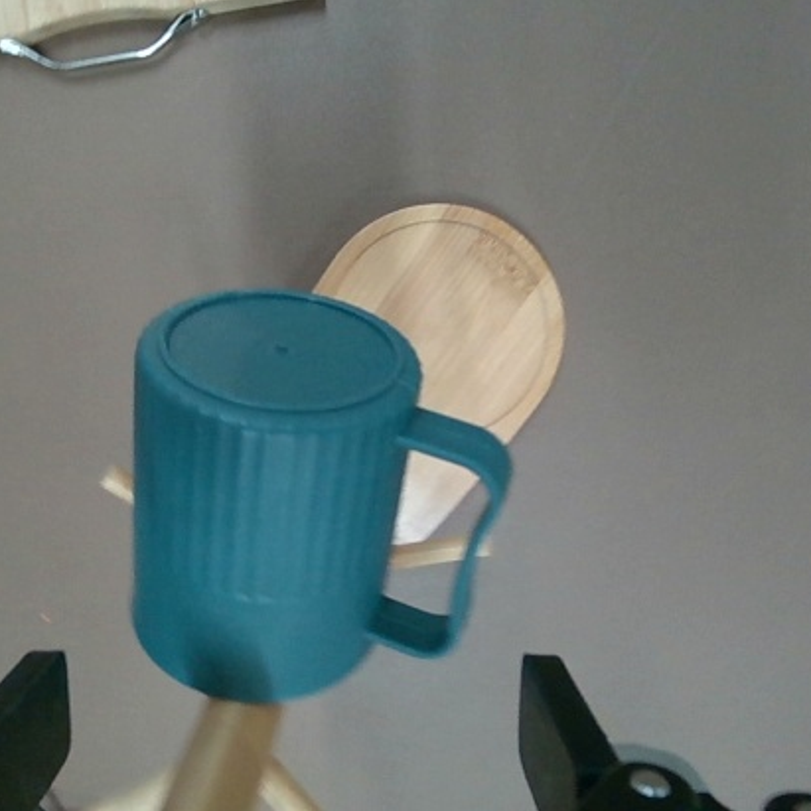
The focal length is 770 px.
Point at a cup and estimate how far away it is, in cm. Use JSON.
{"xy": [281, 421], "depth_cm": 17.6}
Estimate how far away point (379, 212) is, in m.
0.419
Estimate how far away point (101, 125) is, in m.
0.423
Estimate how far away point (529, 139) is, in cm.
40.5
